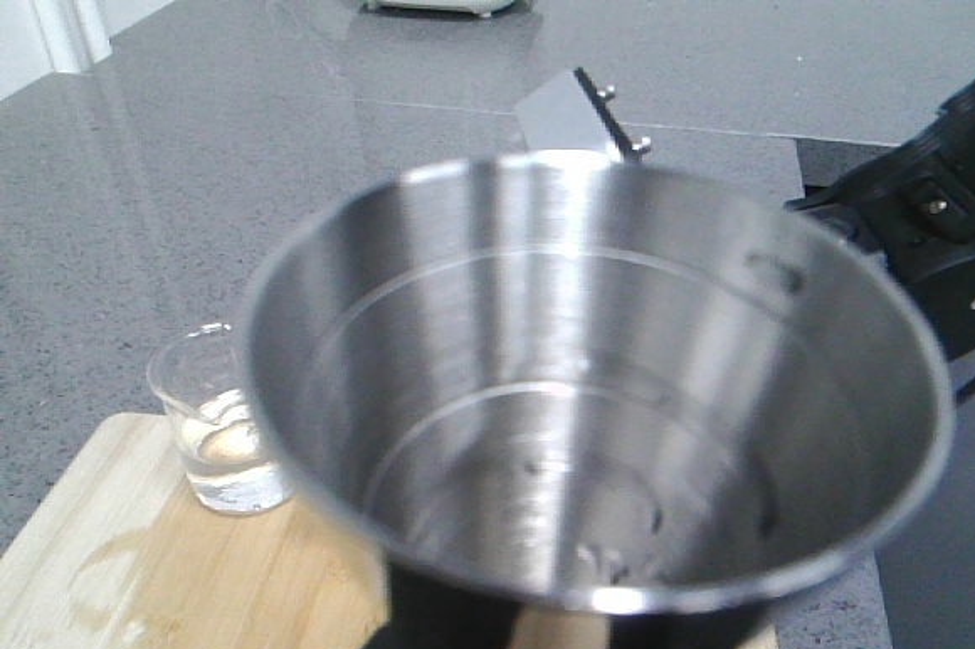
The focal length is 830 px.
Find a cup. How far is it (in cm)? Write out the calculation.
Position in the image: (192, 374)
Edge pixels: (182, 336), (248, 513)
Apparent size = √((248 - 182)² + (513 - 336)²) = 189 px
True size ≈ 7.1 cm
Depth = focal length · true size / apparent size = 830 · 7.1 / 189 = 31.2 cm
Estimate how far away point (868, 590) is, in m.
0.33
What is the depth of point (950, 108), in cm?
28.3
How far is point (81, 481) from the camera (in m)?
0.33
